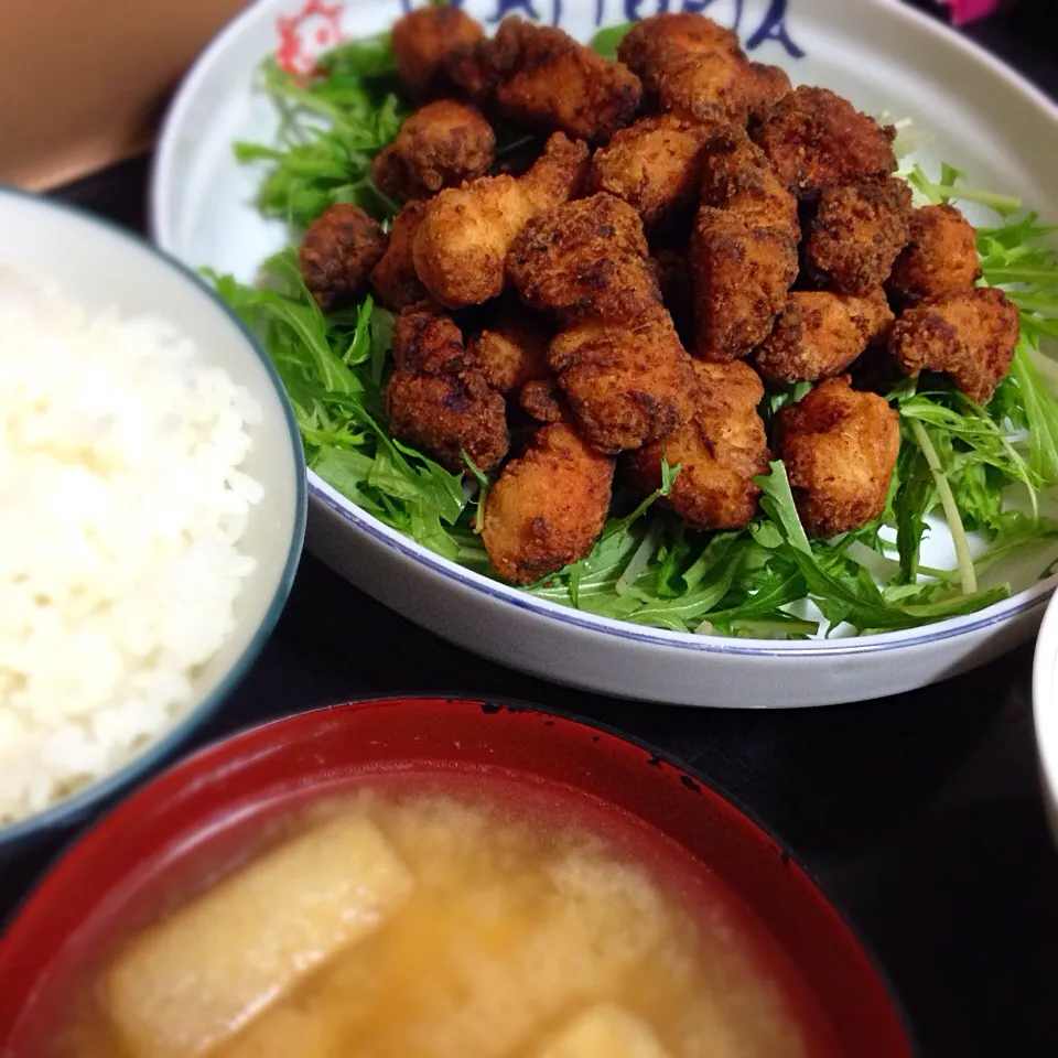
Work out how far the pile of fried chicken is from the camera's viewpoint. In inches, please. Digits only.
14.1

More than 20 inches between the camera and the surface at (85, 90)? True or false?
False

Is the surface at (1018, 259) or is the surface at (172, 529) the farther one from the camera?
surface at (1018, 259)

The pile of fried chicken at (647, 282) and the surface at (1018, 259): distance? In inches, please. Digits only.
4.9

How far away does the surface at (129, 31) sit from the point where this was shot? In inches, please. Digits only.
16.3

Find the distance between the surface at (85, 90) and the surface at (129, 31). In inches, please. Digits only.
0.8

